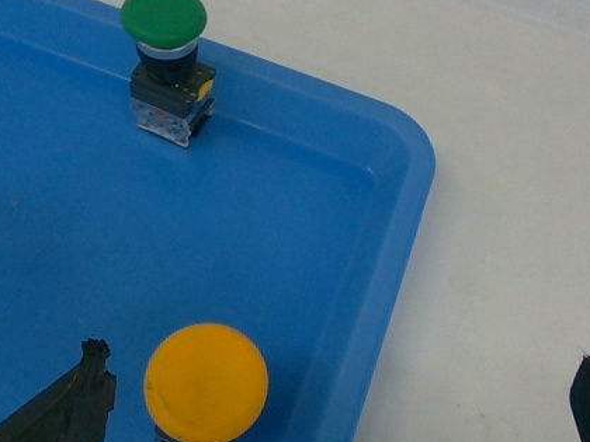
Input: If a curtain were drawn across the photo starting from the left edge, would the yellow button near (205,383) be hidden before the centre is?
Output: yes
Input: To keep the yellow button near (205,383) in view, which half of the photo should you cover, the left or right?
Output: right
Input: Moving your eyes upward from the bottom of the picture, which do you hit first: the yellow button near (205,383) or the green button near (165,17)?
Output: the yellow button
